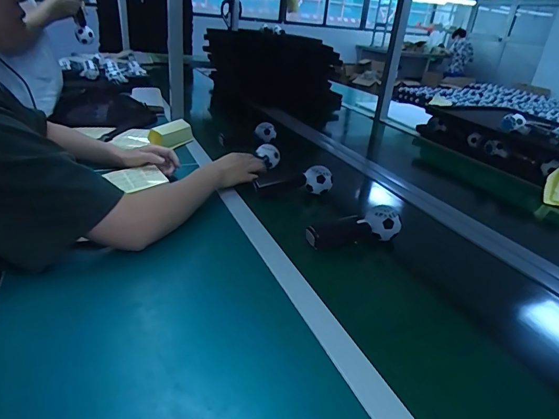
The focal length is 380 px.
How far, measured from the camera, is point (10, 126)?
474 mm

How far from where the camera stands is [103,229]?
0.536 metres

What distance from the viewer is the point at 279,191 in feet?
2.688

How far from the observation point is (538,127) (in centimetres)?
106.6

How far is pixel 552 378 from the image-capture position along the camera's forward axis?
0.754 metres

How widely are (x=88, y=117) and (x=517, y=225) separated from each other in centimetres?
133.5

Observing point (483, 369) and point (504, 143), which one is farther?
point (504, 143)

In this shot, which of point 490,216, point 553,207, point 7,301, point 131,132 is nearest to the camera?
point 7,301

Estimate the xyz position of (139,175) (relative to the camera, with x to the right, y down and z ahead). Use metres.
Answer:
(-0.293, -0.071, 0.802)

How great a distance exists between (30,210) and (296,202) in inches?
19.57

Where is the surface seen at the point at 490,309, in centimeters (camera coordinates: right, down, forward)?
(45.6, 21.6, 83.3)

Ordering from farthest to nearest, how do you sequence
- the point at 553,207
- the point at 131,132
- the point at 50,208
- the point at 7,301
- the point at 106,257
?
1. the point at 131,132
2. the point at 553,207
3. the point at 106,257
4. the point at 50,208
5. the point at 7,301

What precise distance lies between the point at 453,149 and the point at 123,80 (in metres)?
1.372

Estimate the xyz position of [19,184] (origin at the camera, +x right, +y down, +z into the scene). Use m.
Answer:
(-0.326, -0.032, 0.478)

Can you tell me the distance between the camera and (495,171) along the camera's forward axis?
116.4cm

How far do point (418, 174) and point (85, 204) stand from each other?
1221 mm

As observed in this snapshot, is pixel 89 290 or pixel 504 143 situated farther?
pixel 504 143

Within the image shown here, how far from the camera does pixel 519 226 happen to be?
119.0cm

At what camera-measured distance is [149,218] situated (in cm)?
59.0

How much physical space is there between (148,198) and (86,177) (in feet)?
0.406

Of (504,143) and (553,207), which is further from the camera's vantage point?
(504,143)

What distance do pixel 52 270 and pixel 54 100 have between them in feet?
3.263

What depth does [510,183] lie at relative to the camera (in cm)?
113.1
